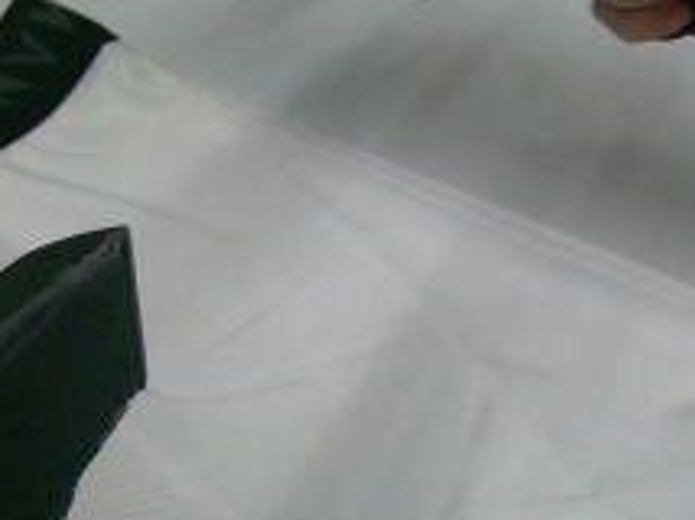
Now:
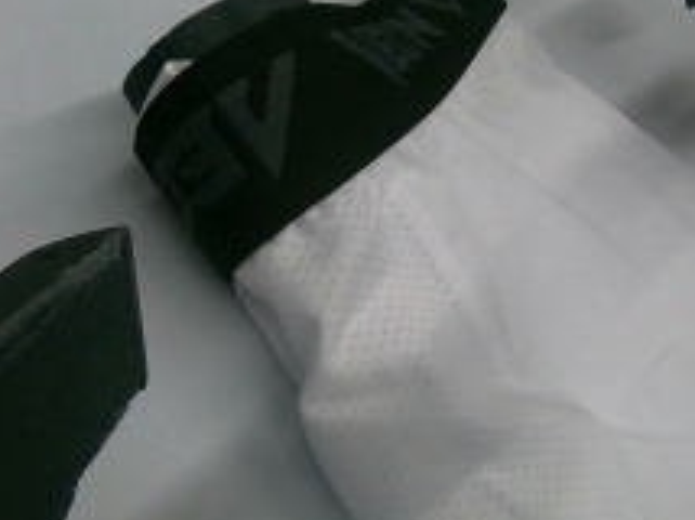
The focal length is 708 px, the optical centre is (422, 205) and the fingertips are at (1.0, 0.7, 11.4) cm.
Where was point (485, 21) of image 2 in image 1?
[80, 61]
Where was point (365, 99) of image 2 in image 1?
out of view
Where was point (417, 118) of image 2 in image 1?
out of view
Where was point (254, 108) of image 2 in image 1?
out of view
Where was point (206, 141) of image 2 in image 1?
out of view
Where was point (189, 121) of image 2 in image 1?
out of view
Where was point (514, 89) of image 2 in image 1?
[120, 116]
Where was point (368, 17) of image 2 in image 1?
out of view
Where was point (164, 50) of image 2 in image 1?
out of view
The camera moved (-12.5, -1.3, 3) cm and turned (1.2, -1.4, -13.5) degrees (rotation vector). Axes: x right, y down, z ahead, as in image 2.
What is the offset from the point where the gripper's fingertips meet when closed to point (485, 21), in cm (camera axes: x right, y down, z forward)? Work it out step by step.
In image 1: (80, 61)
Lens distortion: small
With the camera's turn undone = (80, 61) rotated by (-1.2, 1.4, 13.5) degrees = (143, 5)
Shift in x = 143 - 485 = -342 px
Pixels from centre = 143 - 422 = -279 px
Depth = (focal length * move right - pixels from centre * move ahead) / shift = (708 * (-12.5) - (-279) * 3) / (-342) = (-8850 - (-837)) / (-342) = -8013 / (-342) = 23.4 cm
Right of the camera = (x - centre x) * depth / focal length = (485 - 422) * 23.4 / 708 = 2.1 cm
Down from the camera = (y - centre y) * depth / focal length = (21 - 205) * 23.4 / 708 = -6.1 cm
From the fingertips = (right, down, depth) - fingertips = (2.1, -6.1, 23.4) - (1.0, 0.7, 11.4) = (1.1, -6.8, 12.0) cm
Would the fingertips close on that exact spot? no
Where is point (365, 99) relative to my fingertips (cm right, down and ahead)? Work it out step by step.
In image 1: out of view, so can't triangulate
Depth by eye ~ 15.6 cm
Right of the camera = (x - centre x) * depth / focal length = (365 - 422) * 15.6 / 708 = -1.3 cm
Down from the camera = (y - centre y) * depth / focal length = (99 - 205) * 15.6 / 708 = -2.3 cm
From the fingertips = (right, down, depth) - fingertips = (-1.3, -2.3, 15.6) - (1.0, 0.7, 11.4) = (-2.3, -3.0, 4.2) cm
Would the fingertips close on that exact spot? no
